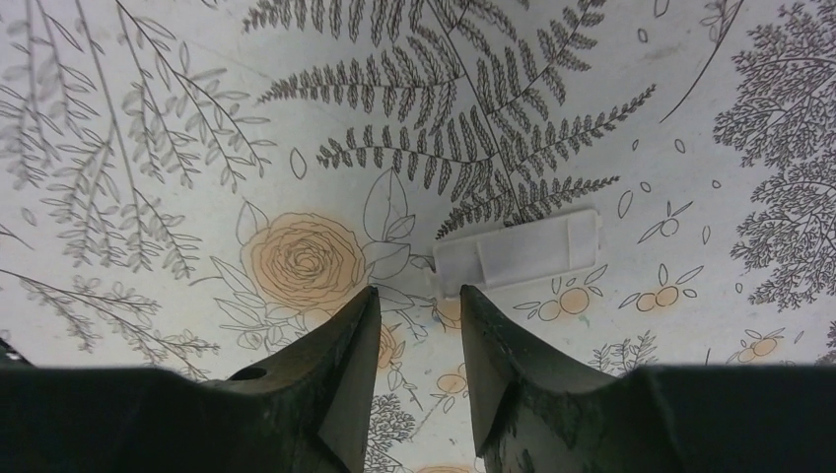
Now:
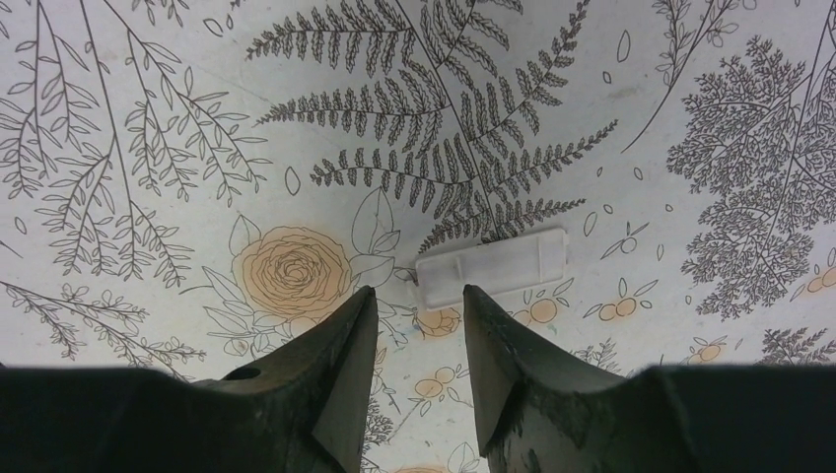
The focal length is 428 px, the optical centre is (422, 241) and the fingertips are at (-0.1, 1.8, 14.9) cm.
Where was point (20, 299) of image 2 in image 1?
[34, 291]
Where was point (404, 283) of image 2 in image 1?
[421, 271]
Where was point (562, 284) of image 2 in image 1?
[594, 271]
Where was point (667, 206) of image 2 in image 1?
[714, 182]
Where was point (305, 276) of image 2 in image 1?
[316, 265]
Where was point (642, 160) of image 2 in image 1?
[684, 130]
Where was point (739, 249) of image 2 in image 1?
[800, 230]
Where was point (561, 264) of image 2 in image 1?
[593, 249]
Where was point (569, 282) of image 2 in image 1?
[602, 269]
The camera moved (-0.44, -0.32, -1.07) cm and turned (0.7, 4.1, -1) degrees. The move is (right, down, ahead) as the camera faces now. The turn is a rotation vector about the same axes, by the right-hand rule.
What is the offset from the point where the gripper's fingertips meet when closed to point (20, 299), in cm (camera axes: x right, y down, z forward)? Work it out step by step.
In image 1: (34, 291)
Lens distortion: small
Corrected for the turn = (34, 291) rotated by (-0.7, -4.1, 1) degrees = (-27, 293)
Shift in x = -27 - 20 = -47 px
Pixels from centre = -27 - 422 = -449 px
Depth = (focal length × move right - pixels from centre × move ahead) / shift = (428 × (-0.44) - (-449) × (-1.07)) / (-47) = (-188.32 - 480.43) / (-47) = -668.75 / (-47) = 14.2 cm
Right of the camera ≈ -13.5 cm
Down from the camera ≈ 1.9 cm
Offset = (right, down, depth) - fingertips = (-13.5, 1.9, 14.2) - (-0.1, 1.8, 14.9) = (-13.4, 0.1, -0.7) cm
Would the fingertips close on that exact spot? no
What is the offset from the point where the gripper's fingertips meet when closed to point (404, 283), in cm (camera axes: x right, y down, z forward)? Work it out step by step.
In image 1: (421, 271)
Lens distortion: small
Corrected for the turn = (421, 271) rotated by (-0.7, -4.1, 1) degrees = (390, 276)
Shift in x = 390 - 404 = -14 px
Pixels from centre = 390 - 422 = -32 px
Depth = (focal length × move right - pixels from centre × move ahead) / shift = (428 × (-0.44) - (-32) × (-1.07)) / (-14) = (-188.32 - 34.24) / (-14) = -222.56 / (-14) = 15.9 cm
Right of the camera = (x - centre x) × depth / focal length = (404 - 422) × 15.9 / 428 = -0.7 cm
Down from the camera = (y - centre y) × depth / focal length = (283 - 241) × 15.9 / 428 = 1.6 cm
Offset = (right, down, depth) - fingertips = (-0.7, 1.6, 15.9) - (-0.1, 1.8, 14.9) = (-0.6, -0.2, 1.0) cm
Would the fingertips close on that exact spot? maybe
